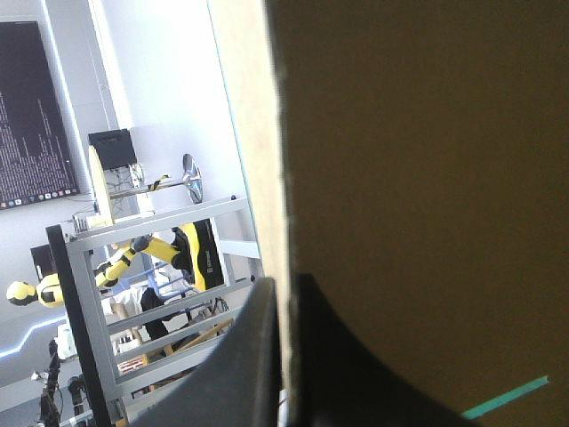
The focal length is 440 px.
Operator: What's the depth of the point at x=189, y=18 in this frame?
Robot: 277 cm.
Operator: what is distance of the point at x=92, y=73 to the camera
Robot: 516 cm.
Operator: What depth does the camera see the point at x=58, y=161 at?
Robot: 523 cm.
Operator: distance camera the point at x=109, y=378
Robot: 159 cm.
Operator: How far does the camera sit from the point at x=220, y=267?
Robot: 308 cm.
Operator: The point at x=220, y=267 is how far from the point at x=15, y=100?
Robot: 353 cm.
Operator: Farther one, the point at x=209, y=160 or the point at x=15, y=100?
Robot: The point at x=15, y=100.
